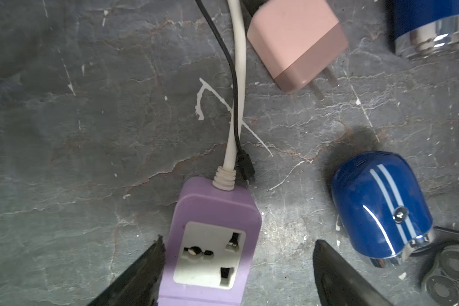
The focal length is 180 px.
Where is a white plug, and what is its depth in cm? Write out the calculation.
Location: (210, 253)
Opposite edges: (202, 286), (216, 225)
Apparent size = sqrt((216 - 202)**2 + (286 - 225)**2) = 63 px
Real size ~ 3.4 cm
Distance from the camera = focal length * real size / apparent size = 180 * 3.4 / 63 = 9.7 cm
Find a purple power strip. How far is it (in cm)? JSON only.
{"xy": [206, 204], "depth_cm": 9.8}
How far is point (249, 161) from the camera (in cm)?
12.7
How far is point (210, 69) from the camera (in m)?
0.120
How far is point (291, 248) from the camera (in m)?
0.144
